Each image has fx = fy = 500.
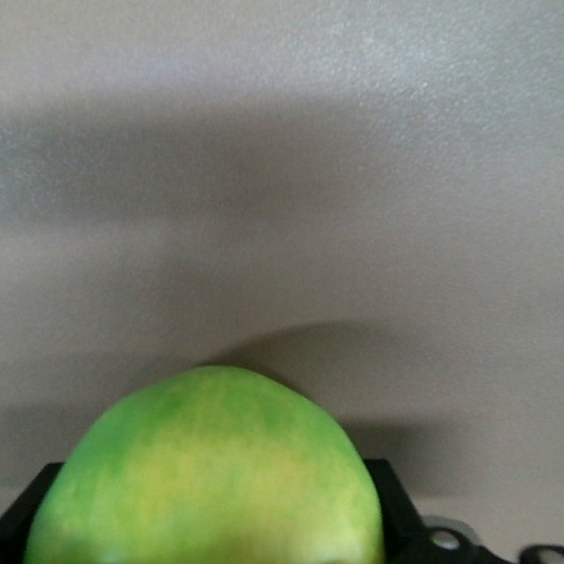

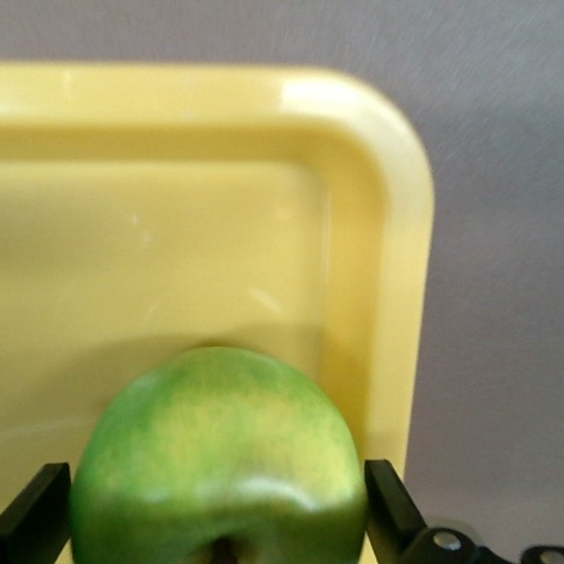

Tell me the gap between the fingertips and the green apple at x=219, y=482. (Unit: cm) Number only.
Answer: 5.6
